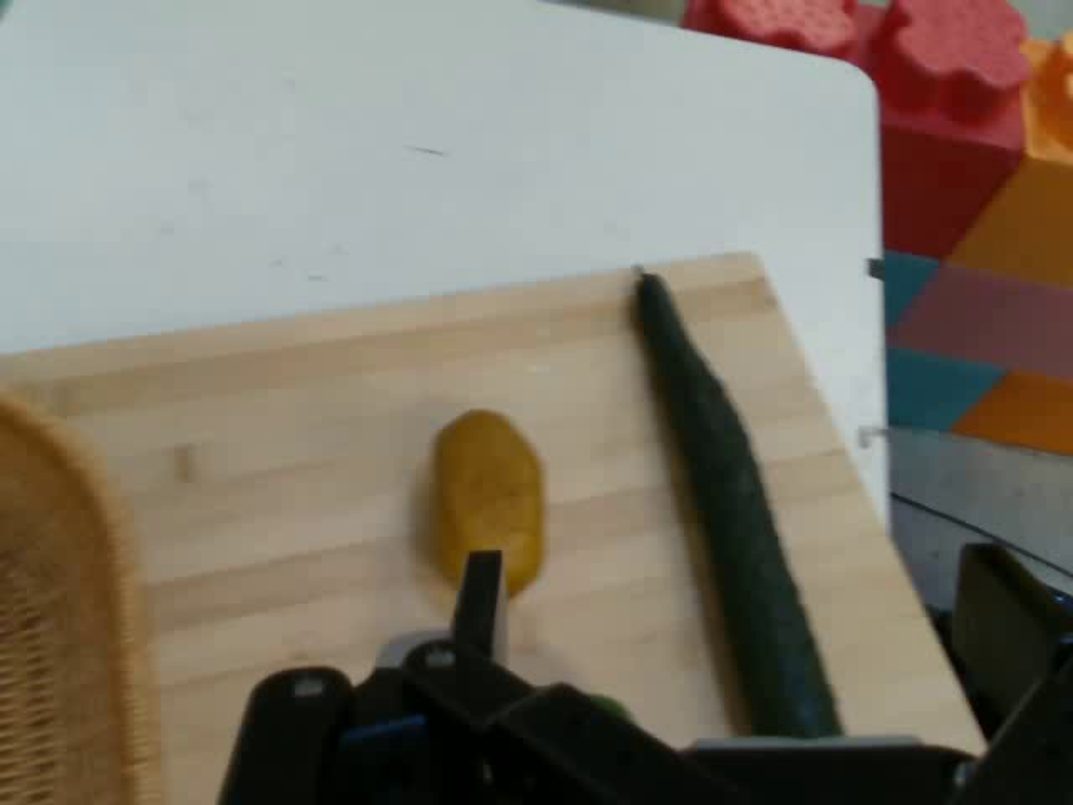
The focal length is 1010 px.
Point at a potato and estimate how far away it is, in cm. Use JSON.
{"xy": [490, 498], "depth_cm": 44.9}
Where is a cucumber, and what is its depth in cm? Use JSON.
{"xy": [730, 502], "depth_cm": 48.7}
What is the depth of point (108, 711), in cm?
41.1
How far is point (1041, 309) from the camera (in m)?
1.003
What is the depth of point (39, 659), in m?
0.433
